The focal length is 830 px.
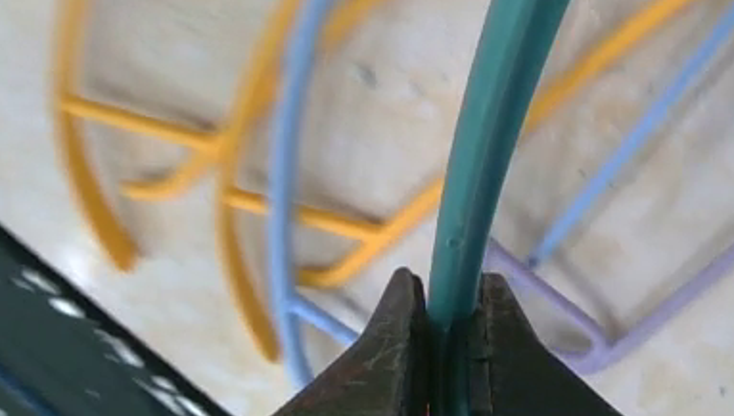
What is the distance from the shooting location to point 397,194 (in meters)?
0.30

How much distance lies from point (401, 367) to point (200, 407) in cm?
29.5

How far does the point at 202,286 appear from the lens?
350mm

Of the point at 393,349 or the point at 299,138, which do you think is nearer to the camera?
the point at 393,349

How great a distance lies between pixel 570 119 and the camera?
26.1cm

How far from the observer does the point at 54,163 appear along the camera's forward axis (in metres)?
0.36

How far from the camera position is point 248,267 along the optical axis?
1.089ft

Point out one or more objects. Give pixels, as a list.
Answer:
- teal hanger (508, 69)

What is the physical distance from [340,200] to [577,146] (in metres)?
0.09

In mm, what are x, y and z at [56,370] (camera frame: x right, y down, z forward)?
(-138, 73, 400)

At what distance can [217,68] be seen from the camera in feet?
1.01

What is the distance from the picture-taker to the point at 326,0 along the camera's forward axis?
27.3 cm

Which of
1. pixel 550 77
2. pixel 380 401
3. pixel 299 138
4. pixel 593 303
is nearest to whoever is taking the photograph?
pixel 380 401

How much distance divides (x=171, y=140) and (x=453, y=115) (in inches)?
4.25

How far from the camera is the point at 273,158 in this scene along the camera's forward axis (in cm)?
30.3

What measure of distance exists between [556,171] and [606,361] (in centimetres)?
7.1

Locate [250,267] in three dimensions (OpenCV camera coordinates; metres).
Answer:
(-0.044, 0.023, 0.332)

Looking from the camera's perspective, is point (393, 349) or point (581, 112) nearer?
point (393, 349)
